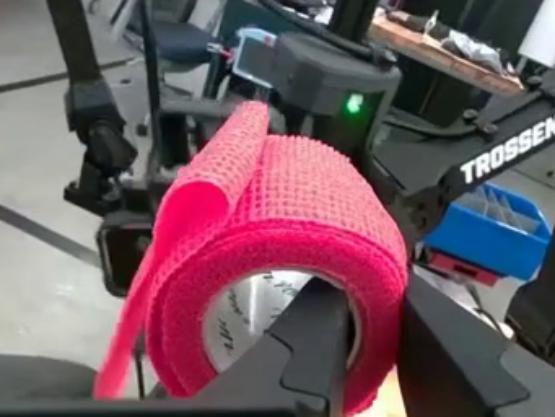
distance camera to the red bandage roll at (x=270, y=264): 0.3 feet.
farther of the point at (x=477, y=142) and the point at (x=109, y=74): The point at (x=109, y=74).
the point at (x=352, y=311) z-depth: 0.3 feet.
